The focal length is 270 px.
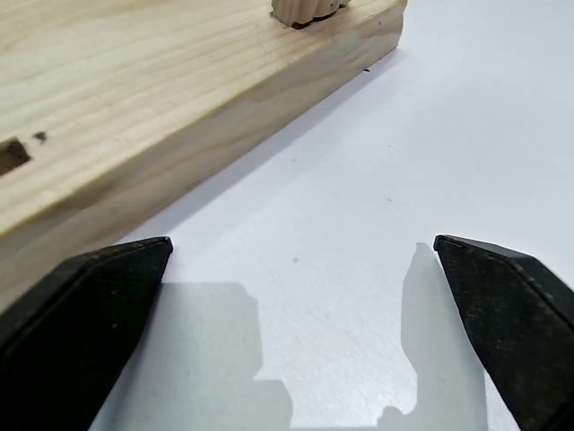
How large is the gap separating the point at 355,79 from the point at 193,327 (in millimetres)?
150

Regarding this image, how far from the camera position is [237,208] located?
10.8 cm

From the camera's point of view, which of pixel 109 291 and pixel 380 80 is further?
pixel 380 80

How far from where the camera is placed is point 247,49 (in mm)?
115

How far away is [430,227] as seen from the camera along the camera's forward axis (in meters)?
0.108

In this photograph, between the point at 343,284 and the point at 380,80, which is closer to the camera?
the point at 343,284

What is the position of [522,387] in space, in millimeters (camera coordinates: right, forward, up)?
(51, 61, -36)

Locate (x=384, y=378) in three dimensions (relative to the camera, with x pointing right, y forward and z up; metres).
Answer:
(0.026, 0.082, -0.045)

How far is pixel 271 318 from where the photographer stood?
8.9 centimetres

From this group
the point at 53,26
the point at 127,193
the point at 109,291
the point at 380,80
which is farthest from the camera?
the point at 380,80

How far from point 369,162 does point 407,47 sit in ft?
0.339

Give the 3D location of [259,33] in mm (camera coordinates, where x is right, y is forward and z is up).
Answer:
(-16, 122, 87)

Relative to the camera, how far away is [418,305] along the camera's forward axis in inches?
3.68

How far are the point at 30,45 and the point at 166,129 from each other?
0.080 metres

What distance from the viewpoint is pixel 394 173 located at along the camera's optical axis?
12.2cm

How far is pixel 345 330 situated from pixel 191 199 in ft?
0.250

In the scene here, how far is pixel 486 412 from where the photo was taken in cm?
7.9

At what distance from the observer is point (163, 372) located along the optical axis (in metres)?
0.080

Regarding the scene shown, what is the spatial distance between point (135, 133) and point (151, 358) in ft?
0.229

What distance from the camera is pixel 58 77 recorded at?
0.320ft

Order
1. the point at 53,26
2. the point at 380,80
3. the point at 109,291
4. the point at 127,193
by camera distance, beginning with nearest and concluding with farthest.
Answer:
1. the point at 109,291
2. the point at 127,193
3. the point at 53,26
4. the point at 380,80

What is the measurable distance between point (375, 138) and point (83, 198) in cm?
11.8

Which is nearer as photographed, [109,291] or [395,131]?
[109,291]
